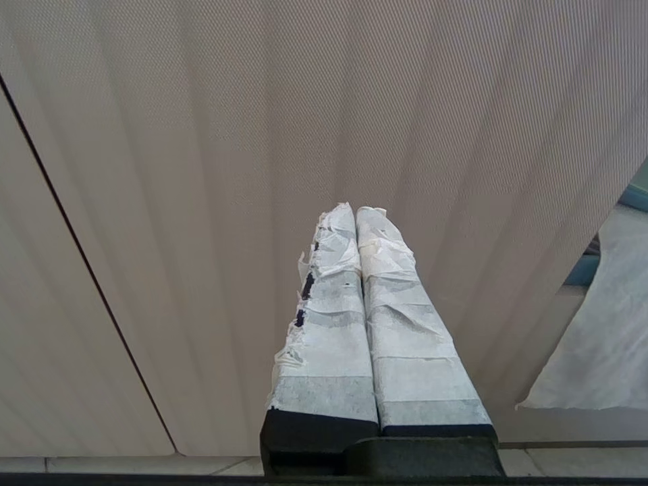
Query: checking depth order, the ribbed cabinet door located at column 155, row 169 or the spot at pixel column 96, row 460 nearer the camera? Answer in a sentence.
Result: The ribbed cabinet door located at column 155, row 169 is nearer the lens.
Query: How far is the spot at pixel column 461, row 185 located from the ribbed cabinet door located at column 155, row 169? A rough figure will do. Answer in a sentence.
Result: That's roughly 21 cm.
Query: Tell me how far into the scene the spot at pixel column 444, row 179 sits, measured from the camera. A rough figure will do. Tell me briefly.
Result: 31 cm.
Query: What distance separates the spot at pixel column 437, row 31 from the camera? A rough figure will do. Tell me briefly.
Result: Maybe 24 cm.
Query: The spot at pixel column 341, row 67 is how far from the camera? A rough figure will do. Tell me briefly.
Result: Looks like 25 cm.
